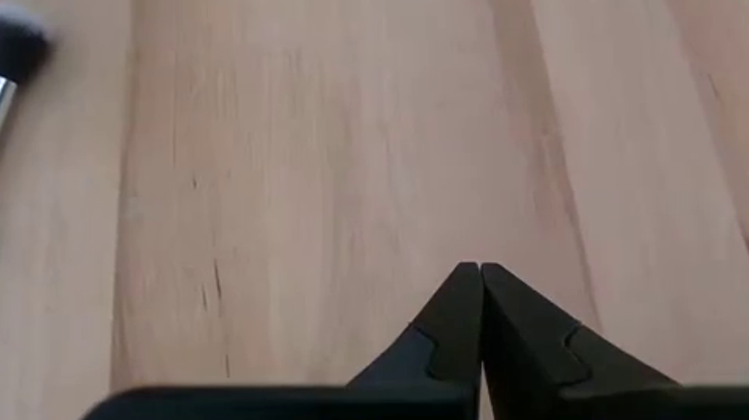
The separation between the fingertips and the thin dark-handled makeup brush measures 17.7cm.
